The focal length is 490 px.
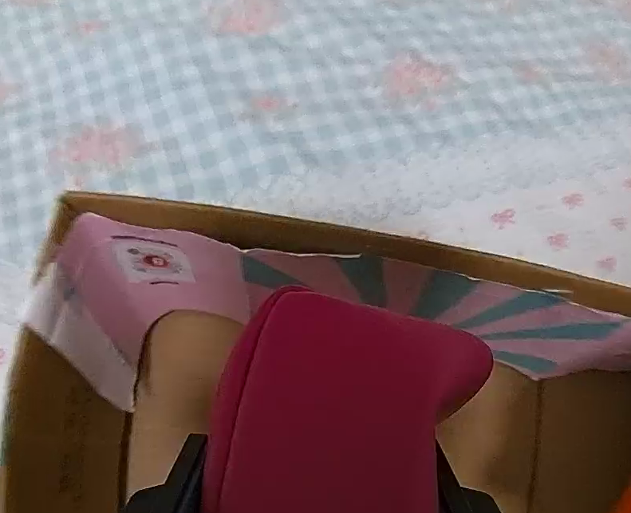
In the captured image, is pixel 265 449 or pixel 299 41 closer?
pixel 265 449

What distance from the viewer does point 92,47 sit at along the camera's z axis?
0.915ft

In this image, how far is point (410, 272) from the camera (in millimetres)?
163

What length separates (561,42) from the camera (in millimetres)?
331

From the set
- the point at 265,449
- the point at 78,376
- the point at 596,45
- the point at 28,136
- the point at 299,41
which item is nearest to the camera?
the point at 265,449

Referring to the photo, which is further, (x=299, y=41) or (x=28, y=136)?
(x=299, y=41)

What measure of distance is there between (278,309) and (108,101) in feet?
0.741

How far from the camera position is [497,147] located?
287 mm

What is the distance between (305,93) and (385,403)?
0.738 feet

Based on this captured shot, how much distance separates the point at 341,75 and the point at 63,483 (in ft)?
0.863

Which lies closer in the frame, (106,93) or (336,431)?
(336,431)

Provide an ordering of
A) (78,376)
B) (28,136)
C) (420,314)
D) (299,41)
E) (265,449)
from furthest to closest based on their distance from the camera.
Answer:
(299,41), (28,136), (420,314), (78,376), (265,449)

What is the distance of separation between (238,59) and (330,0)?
0.084 metres

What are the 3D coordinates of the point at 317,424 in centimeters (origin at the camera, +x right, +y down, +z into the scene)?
(0.0, 3.3, 9.4)

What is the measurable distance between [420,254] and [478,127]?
0.172 meters

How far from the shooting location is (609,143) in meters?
0.301

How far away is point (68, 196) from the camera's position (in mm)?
148

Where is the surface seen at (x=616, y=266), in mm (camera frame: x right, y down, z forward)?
(186, 0, 266)

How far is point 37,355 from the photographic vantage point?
13.7cm

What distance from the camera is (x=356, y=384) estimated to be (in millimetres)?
101

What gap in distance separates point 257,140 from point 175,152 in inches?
1.80

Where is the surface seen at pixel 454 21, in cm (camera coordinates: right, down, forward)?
(9.9, -17.3, 32.0)

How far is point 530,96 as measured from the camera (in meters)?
0.306
